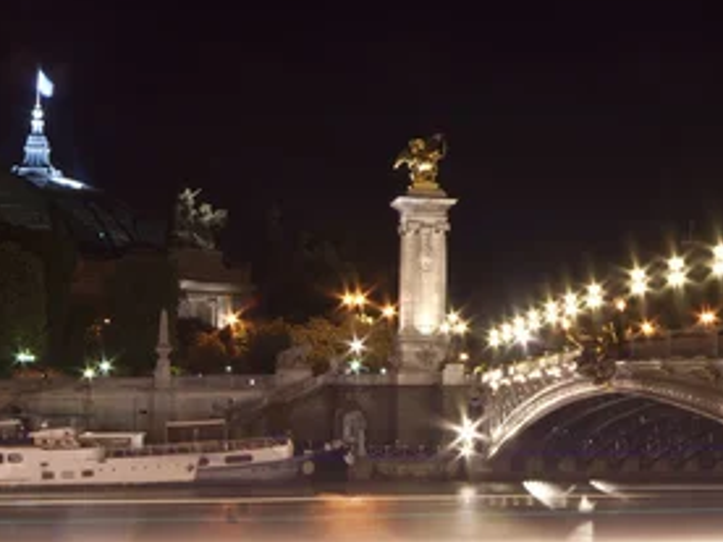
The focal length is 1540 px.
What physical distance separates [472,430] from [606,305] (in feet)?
28.6

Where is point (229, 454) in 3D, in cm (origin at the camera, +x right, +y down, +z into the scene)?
(-575, 804, 6817)

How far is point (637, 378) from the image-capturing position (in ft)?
140

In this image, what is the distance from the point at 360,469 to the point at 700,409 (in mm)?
31773

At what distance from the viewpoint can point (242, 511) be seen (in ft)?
179

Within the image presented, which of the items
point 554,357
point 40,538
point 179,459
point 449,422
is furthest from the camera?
point 449,422

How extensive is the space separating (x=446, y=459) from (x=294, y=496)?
39.3 ft

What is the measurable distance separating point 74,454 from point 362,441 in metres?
15.6

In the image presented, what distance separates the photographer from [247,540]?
152 feet

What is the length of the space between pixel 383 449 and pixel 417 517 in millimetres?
24642

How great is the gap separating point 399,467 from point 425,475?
1.21 metres

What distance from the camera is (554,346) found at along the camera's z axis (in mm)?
69399

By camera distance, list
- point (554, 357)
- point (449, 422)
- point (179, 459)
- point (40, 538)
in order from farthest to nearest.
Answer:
point (449, 422), point (179, 459), point (554, 357), point (40, 538)

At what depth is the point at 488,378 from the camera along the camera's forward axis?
72.3 m

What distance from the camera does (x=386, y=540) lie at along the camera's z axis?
152 feet

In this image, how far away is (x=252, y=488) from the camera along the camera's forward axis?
205 feet

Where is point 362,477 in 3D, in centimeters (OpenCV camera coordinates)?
(6, 895, 6664)

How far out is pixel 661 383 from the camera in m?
40.0

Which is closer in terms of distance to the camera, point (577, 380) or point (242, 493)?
point (577, 380)

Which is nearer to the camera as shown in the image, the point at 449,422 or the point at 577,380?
the point at 577,380

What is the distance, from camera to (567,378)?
170 ft

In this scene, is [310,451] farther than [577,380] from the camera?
Yes

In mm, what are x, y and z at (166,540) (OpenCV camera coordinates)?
(-5792, 8065, 46604)
